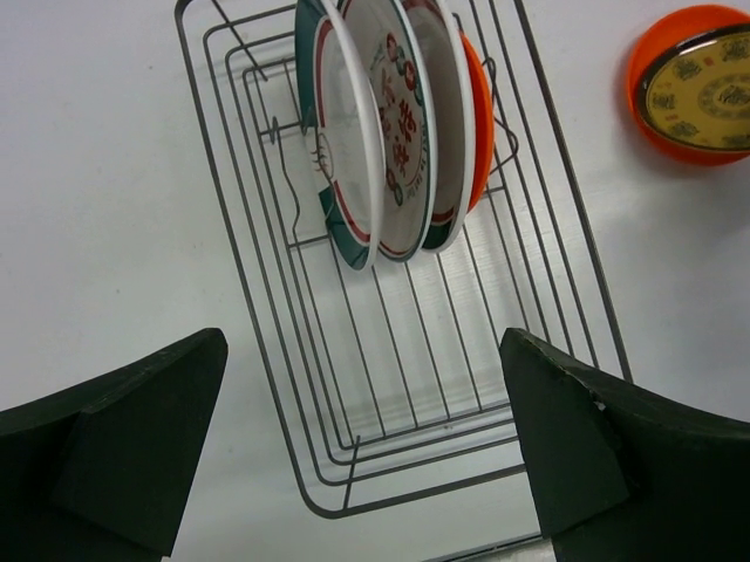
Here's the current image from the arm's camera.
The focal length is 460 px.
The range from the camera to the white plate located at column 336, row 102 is 35.9 cm.
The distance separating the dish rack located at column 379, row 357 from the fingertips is 28.8 cm.
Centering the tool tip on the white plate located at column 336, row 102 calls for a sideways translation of 2.6 cm to the left.
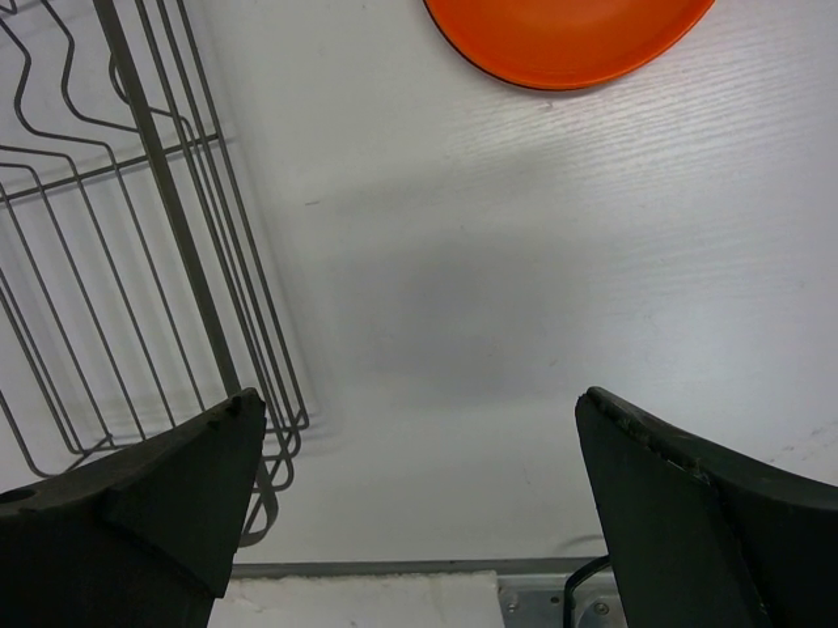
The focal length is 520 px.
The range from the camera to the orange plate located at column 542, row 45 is 25.2 cm.
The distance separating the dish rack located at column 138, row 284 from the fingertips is 29.2 cm.
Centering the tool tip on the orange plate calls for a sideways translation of 6.1 cm to the right.
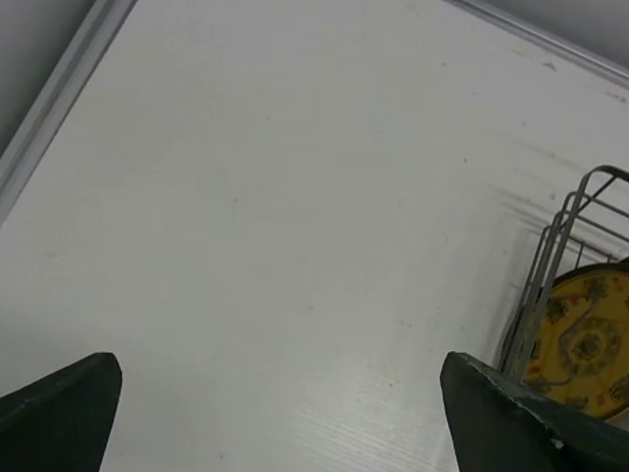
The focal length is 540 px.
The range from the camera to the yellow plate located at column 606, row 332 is 42.7 cm.
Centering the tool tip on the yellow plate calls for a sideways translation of 25.4 cm to the right.
